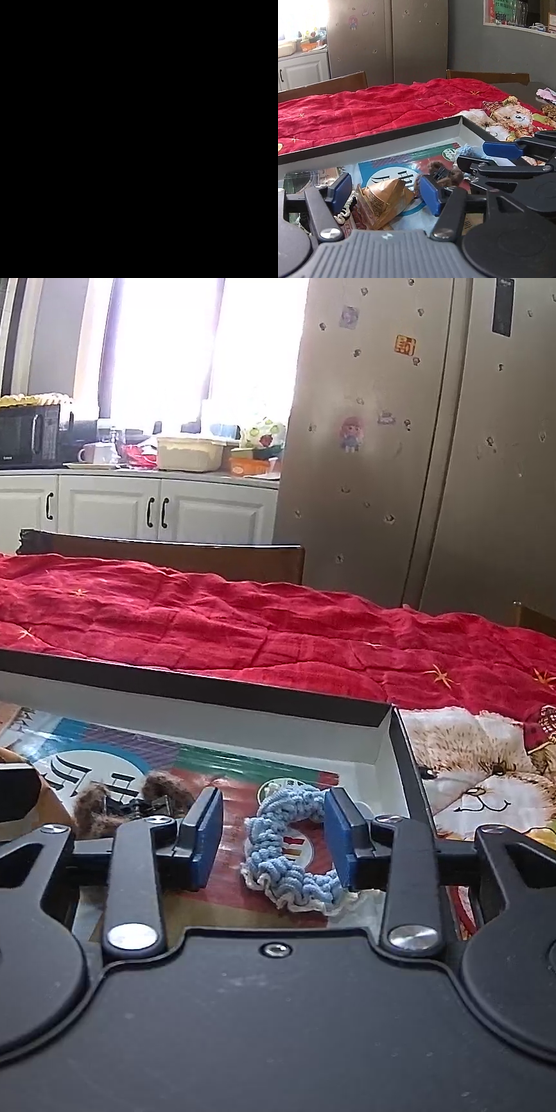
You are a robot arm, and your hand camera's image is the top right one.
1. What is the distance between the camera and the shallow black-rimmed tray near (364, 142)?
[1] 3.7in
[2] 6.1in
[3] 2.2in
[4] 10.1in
4
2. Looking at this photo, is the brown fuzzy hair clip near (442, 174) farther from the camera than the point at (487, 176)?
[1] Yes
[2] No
1
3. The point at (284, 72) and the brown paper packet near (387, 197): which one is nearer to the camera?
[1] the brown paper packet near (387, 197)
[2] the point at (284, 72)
1
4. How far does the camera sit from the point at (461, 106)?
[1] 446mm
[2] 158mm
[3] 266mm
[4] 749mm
1
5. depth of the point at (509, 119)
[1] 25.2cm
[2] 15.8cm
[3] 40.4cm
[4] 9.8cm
3
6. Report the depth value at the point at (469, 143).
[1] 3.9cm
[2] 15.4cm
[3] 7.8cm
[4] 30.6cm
4
